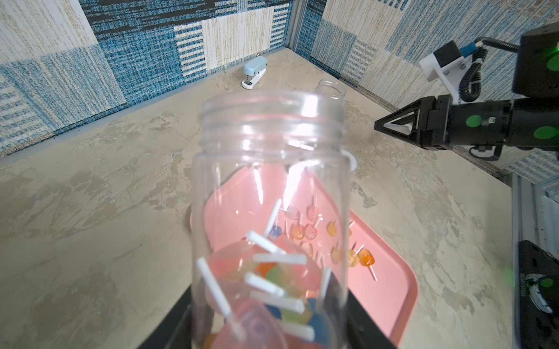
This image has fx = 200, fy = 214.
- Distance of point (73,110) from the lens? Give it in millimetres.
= 363
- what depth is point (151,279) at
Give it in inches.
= 10
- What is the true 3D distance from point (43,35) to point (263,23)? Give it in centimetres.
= 48
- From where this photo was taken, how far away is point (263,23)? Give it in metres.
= 0.58
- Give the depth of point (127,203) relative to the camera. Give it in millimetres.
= 296
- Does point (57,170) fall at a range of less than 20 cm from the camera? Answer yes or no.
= No.
